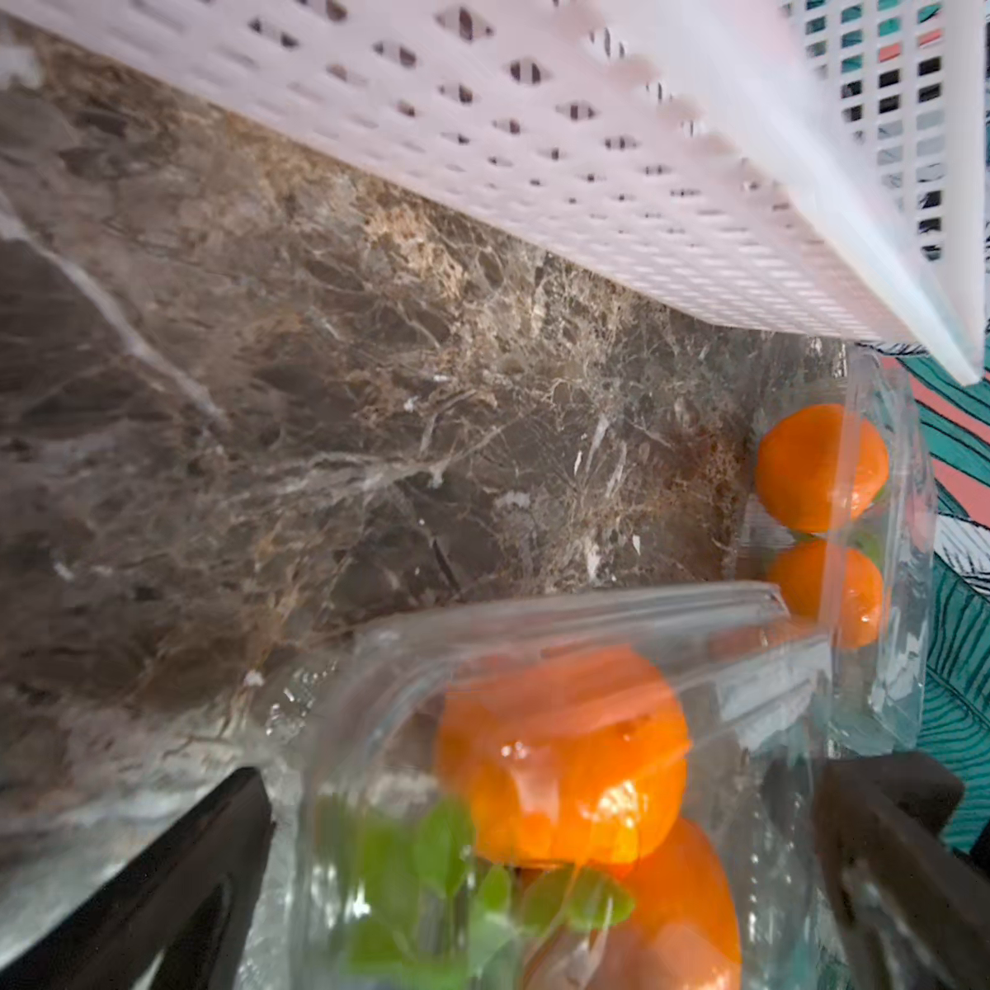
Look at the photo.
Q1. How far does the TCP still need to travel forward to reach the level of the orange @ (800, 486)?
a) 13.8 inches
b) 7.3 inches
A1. b

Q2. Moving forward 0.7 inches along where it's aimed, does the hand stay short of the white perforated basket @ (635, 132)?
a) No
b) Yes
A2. b

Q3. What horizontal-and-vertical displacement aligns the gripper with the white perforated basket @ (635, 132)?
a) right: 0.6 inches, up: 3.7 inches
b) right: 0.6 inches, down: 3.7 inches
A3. a

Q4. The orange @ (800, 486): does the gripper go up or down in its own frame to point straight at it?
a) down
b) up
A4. a

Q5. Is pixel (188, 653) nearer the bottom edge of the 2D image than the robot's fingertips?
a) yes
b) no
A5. b

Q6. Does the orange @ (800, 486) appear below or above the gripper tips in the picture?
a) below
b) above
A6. b

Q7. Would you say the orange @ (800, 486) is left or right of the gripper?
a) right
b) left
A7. a

